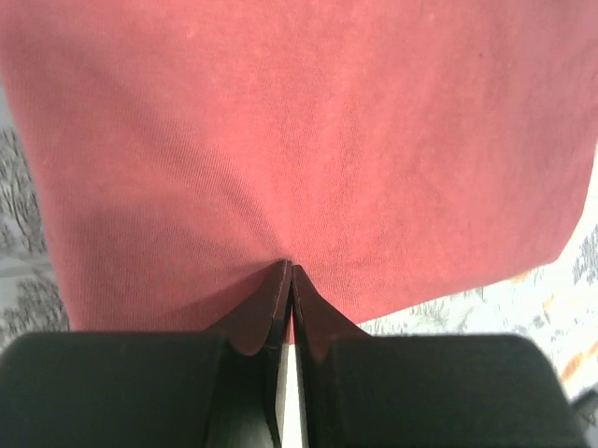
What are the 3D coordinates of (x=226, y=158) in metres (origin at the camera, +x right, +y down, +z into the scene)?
(-0.022, -0.023, 0.124)

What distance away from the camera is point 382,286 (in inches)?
7.00

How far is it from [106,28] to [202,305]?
0.09 metres

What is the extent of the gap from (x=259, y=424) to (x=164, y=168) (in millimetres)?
83

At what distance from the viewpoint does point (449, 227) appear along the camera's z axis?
0.19 m

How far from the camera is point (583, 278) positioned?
311 millimetres

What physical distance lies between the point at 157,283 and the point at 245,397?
8.7 centimetres

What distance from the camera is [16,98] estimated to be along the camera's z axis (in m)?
0.09

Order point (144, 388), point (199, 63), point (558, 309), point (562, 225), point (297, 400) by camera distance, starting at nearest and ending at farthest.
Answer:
point (144, 388) < point (297, 400) < point (199, 63) < point (562, 225) < point (558, 309)

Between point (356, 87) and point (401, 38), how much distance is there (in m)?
0.03

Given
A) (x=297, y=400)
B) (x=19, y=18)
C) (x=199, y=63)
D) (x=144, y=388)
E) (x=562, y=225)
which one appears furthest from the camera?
(x=562, y=225)

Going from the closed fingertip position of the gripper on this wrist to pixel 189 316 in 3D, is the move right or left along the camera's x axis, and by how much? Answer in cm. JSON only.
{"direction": "left", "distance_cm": 3.6}

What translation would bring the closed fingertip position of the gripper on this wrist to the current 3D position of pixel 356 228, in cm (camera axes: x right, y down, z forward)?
(2.9, -1.8, 0.8)

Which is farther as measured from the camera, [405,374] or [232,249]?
[232,249]

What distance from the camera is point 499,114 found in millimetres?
184

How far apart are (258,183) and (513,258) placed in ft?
0.62

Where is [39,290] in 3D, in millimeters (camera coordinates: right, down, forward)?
(-77, 19, 111)

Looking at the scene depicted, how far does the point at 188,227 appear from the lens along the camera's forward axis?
0.12 metres

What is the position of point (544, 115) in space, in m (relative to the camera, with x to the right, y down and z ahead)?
(0.140, -0.062, 0.200)

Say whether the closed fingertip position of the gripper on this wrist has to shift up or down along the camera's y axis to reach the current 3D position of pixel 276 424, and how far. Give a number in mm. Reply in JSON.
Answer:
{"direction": "down", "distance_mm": 21}

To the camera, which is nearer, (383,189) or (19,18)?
(19,18)

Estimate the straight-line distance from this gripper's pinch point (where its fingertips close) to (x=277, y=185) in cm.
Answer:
3.6

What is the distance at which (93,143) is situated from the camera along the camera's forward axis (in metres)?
0.10

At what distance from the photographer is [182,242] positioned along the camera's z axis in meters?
0.12

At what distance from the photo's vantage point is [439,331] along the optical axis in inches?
9.15

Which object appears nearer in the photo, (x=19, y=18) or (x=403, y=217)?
(x=19, y=18)

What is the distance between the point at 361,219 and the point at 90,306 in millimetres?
107
